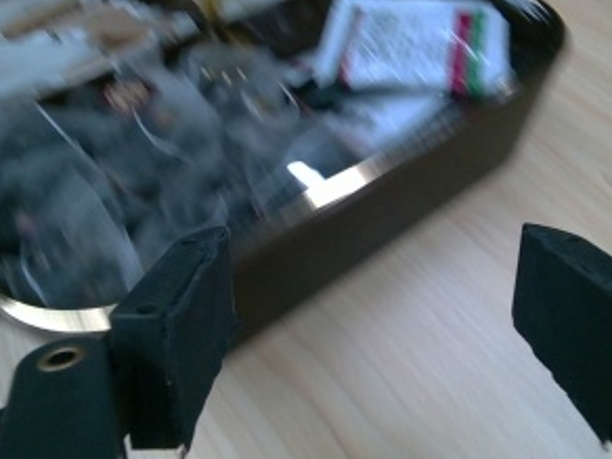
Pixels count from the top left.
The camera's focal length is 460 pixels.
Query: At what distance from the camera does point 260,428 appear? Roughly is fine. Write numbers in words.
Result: Seventeen centimetres
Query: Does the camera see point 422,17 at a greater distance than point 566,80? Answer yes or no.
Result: No
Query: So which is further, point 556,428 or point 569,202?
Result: Point 569,202
